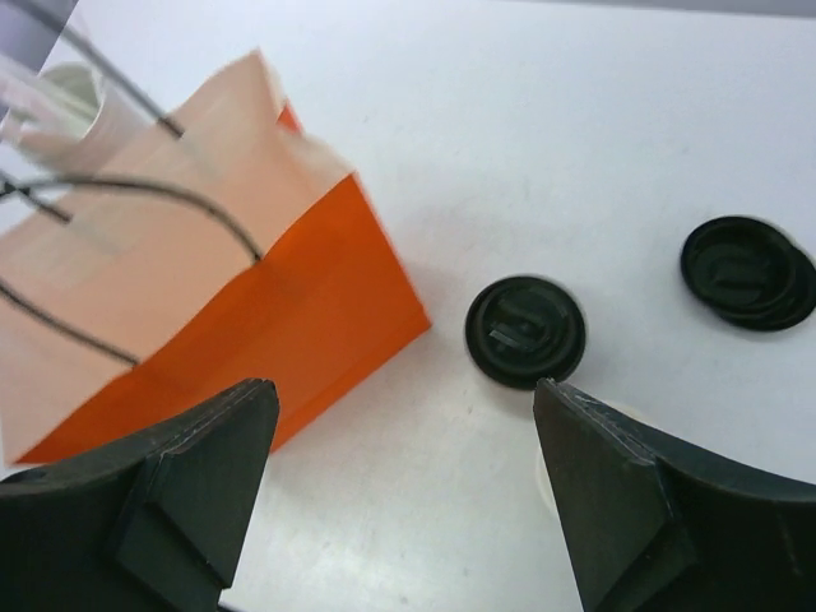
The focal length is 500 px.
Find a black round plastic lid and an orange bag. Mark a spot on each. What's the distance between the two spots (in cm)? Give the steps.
Black round plastic lid: at (525, 330), depth: about 36.0 cm
Orange bag: at (143, 273), depth: about 29.6 cm
Gap in the image plane: about 24.5 cm
Depth gap = 36.0 - 29.6 = 6.4 cm
Straight-line distance = sqrt(gap in the image plane^2 + depth gap^2) = sqrt(24.5^2 + 6.4^2) = 25.3 cm
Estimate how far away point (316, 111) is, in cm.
58.7
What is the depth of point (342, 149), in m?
0.564
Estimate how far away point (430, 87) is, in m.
0.568
